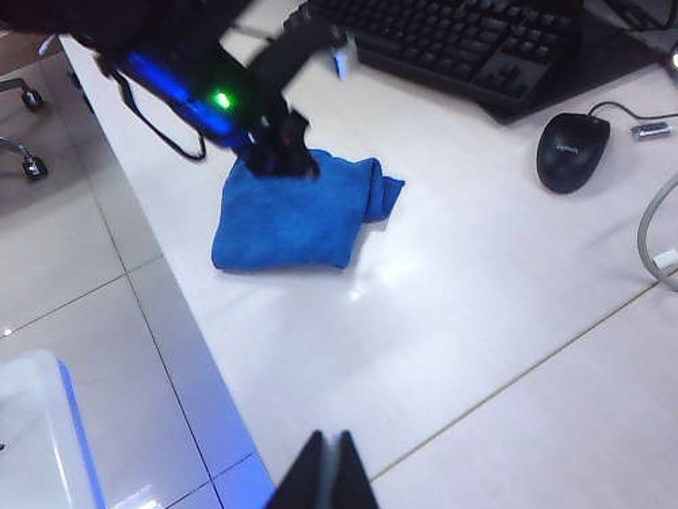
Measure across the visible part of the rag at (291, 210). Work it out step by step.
Physical size ≈ 17.0 cm
Edges: (220, 213), (392, 207)
Size in the image = √((392 − 220)² + (213 − 207)²) = 172 px
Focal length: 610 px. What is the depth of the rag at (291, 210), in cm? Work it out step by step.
Distance from the camera = focal length × physical size / size in the image = 610 × 17.0 / 172 = 60.3 cm
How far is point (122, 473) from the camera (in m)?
1.181
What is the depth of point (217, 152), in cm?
70.4
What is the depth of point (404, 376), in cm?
49.1
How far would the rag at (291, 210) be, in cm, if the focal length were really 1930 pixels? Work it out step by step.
Distance from the camera = focal length × physical size / size in the image = 1930 × 17.0 / 172 = 190.8 cm
